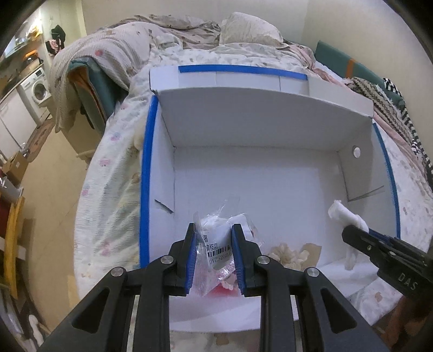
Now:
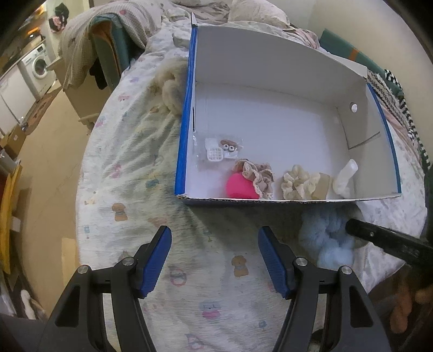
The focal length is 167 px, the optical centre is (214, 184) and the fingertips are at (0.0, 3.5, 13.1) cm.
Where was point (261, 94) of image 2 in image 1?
[250, 154]
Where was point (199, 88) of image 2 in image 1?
[178, 155]
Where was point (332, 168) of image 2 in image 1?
[327, 231]
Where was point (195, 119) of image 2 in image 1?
[175, 197]
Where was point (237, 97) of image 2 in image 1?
[221, 163]
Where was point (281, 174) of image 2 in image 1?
[268, 250]
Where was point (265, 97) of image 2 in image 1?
[254, 158]
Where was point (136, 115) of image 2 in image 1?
[118, 185]
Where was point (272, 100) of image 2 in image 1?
[262, 160]
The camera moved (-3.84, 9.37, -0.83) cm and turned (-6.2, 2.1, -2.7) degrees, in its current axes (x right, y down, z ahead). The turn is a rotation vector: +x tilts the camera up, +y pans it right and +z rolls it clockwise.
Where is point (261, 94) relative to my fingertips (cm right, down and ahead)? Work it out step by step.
In image 1: (250, 154)
Lens distortion: too large to triangulate
Depth by eye ≈ 27.2 cm
Right of the camera ≈ 8.8 cm
Down from the camera ≈ -16.8 cm
Offset = (right, down, depth) - fingertips = (8.8, -16.8, 27.2) - (0.0, 3.5, 13.1) = (8.8, -20.3, 14.1) cm
Between the fingers? no
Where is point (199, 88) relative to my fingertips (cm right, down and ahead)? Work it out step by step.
In image 1: (178, 155)
Lens distortion: too large to triangulate
Depth by eye ≈ 26.3 cm
Right of the camera ≈ -2.7 cm
Down from the camera ≈ -17.1 cm
Offset = (right, down, depth) - fingertips = (-2.7, -17.1, 26.3) - (0.0, 3.5, 13.1) = (-2.7, -20.6, 13.2) cm
Between the fingers? no
